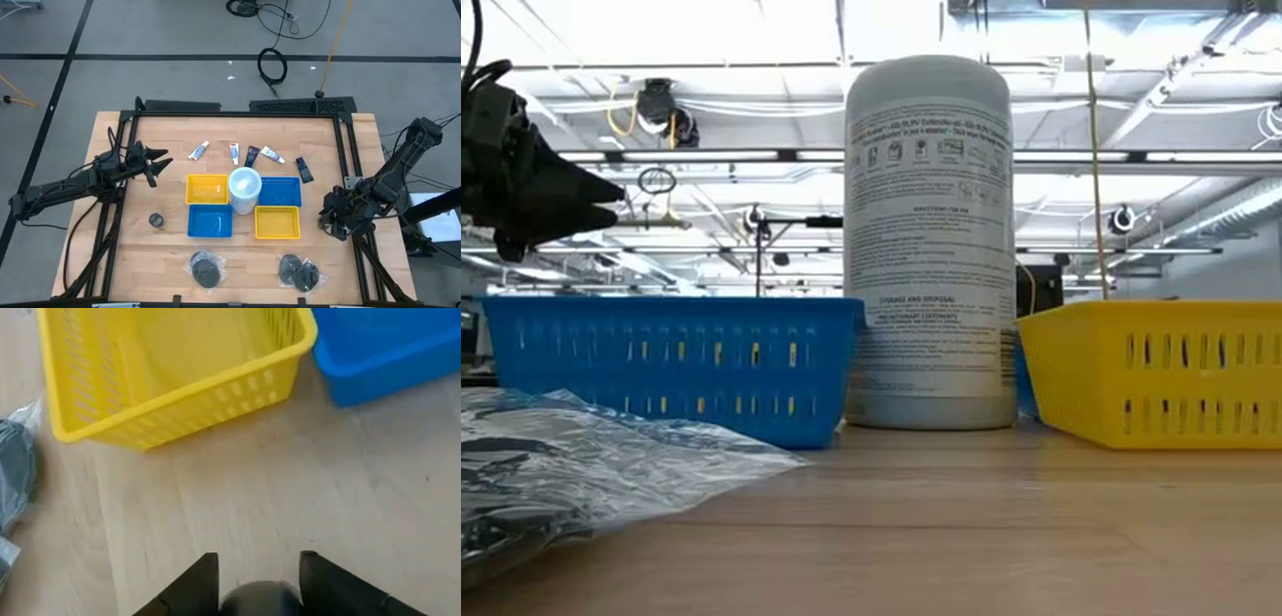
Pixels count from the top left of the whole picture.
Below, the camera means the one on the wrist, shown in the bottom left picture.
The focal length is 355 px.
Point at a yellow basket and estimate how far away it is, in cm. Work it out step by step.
Location: (177, 400)
Edge pixels: (45, 378), (295, 378)
Apparent size = 295 − 45 = 250 px
Real size ≈ 11.1 cm
Depth = focal length × real size / apparent size = 355 × 11.1 / 250 = 15.8 cm
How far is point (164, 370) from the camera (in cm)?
20.4
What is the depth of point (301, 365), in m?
0.18
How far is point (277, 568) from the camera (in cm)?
16.9
